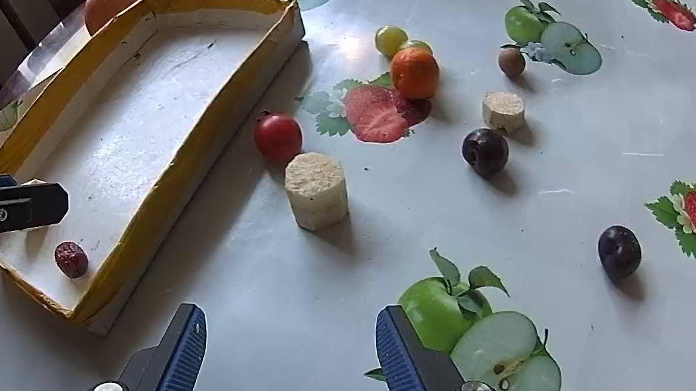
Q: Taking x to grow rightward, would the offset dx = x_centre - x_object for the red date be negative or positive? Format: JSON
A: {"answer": "positive"}
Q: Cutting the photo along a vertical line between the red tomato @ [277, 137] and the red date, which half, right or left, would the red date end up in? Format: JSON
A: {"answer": "left"}
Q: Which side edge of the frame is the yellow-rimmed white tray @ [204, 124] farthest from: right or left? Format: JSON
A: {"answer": "right"}
